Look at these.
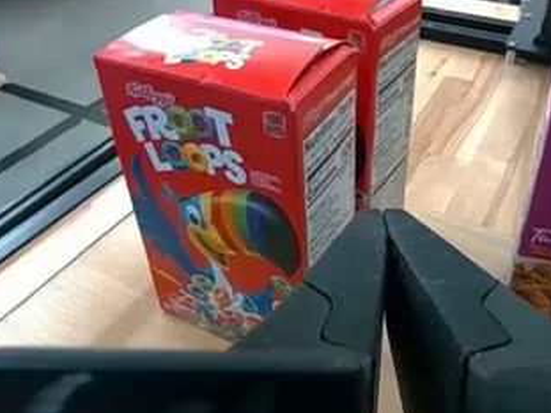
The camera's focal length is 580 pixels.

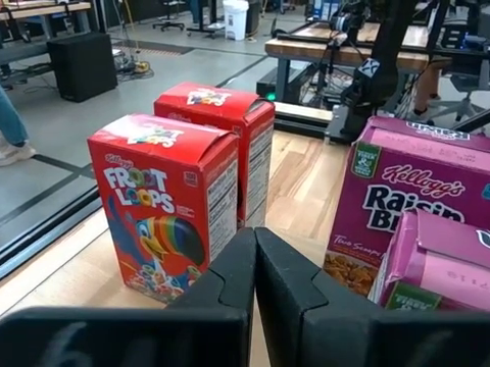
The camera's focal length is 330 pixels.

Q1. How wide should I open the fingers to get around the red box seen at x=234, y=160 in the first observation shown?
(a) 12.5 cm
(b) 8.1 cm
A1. (b)

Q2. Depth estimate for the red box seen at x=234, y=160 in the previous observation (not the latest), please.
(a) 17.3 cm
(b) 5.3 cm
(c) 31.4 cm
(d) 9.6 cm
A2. (a)

